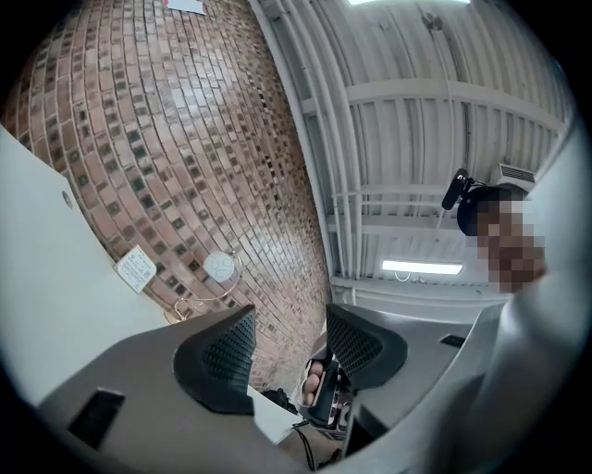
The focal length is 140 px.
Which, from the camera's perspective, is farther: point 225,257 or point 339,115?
point 339,115

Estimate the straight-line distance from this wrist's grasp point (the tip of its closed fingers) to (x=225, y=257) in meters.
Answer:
0.538

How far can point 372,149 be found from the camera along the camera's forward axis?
1507 millimetres

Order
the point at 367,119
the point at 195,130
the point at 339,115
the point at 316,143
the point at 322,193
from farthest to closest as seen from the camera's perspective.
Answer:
1. the point at 322,193
2. the point at 316,143
3. the point at 367,119
4. the point at 339,115
5. the point at 195,130

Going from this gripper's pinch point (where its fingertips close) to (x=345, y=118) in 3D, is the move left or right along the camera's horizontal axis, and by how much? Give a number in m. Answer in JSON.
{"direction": "right", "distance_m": 0.517}

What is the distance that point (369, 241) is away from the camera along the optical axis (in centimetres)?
238.0

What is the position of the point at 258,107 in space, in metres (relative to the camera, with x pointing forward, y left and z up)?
(0.796, 0.250, 0.930)

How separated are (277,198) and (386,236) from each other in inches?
81.00

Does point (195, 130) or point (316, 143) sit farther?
point (316, 143)

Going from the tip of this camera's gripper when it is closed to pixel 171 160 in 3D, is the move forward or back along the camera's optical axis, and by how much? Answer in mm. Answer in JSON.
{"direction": "forward", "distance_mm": 327}

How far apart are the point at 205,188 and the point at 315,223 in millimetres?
1389

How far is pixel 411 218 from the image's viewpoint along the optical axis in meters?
1.766

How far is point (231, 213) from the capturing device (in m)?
0.739

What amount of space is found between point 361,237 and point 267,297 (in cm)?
154.1

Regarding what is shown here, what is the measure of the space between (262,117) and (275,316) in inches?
64.39

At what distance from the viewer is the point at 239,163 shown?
74.1 centimetres

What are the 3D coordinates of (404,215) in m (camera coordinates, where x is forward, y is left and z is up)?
(1.826, -1.736, 0.309)

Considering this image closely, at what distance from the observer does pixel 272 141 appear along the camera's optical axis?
3.173 feet

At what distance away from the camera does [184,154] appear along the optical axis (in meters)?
0.479

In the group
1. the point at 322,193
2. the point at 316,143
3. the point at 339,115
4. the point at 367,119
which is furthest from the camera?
the point at 322,193

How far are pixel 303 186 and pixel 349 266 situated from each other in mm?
1677

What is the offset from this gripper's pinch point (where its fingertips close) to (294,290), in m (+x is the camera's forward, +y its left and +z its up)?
(1.312, -0.010, -0.531)

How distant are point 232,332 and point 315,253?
1849 mm

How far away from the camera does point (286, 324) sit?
1330mm

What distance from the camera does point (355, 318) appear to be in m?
0.069

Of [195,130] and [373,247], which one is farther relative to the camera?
[373,247]

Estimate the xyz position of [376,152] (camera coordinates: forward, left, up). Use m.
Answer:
(1.501, -1.090, 1.077)
